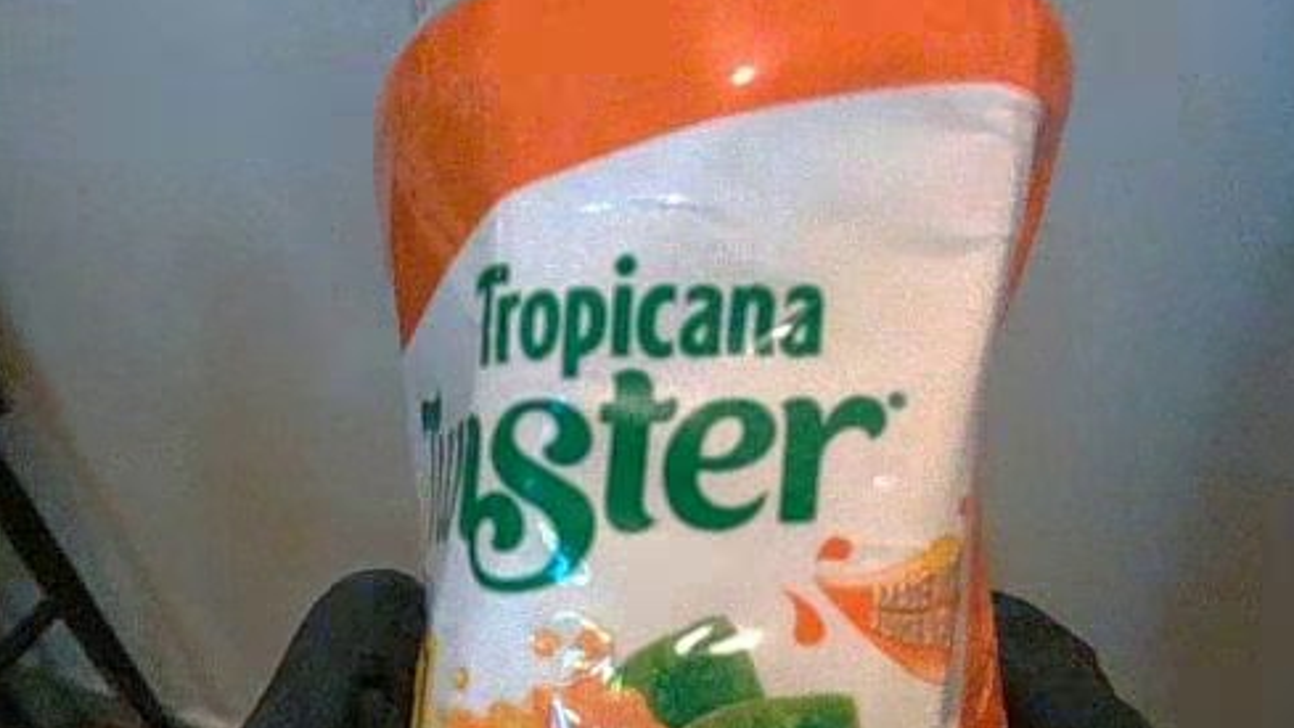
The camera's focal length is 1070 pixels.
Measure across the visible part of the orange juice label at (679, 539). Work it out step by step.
Actual size ~ 3.5 cm
Endpoints: (425, 537), (978, 542)
Size in pixels = sqrt((978 - 425)**2 + (542 - 537)**2) = 553 px
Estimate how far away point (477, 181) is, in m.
0.07
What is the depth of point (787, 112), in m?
0.06
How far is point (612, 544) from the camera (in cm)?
6.2
